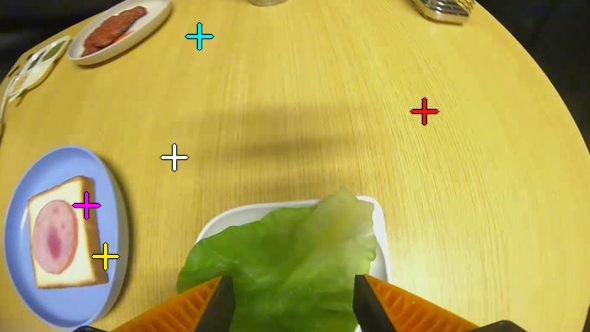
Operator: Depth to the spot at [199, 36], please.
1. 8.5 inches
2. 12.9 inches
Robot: 2.
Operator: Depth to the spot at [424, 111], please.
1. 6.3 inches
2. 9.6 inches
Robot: 2.
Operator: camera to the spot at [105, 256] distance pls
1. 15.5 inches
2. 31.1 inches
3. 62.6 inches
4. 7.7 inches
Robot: 4.
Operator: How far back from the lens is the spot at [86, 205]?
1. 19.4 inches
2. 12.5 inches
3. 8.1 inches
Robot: 3.
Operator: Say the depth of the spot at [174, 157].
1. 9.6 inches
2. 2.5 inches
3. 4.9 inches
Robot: 1.
